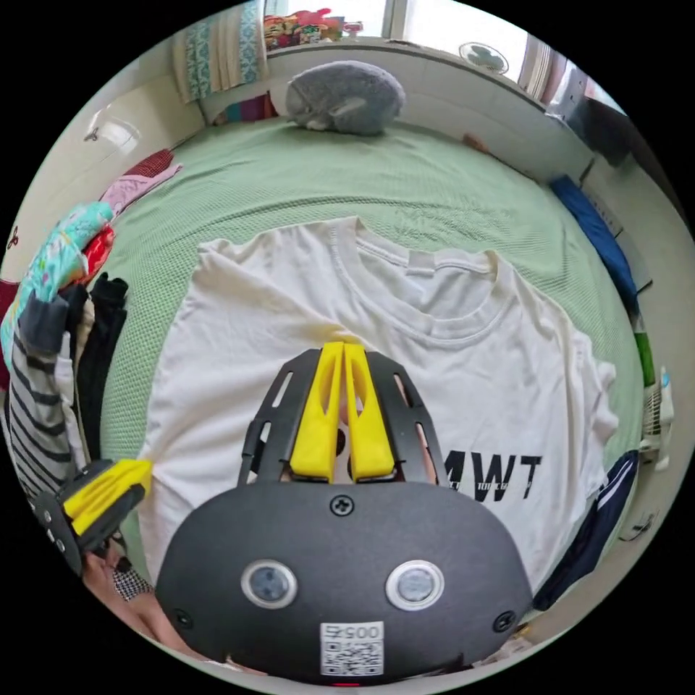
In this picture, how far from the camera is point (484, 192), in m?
Maybe 0.306 m.
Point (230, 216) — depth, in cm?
Approximately 21.9 cm.
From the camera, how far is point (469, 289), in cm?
17.8 cm, roughly.
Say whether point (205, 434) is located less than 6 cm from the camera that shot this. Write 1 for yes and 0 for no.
0
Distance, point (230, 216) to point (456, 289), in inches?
About 12.0 in, straight-line.
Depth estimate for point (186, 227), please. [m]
0.216 m, roughly.
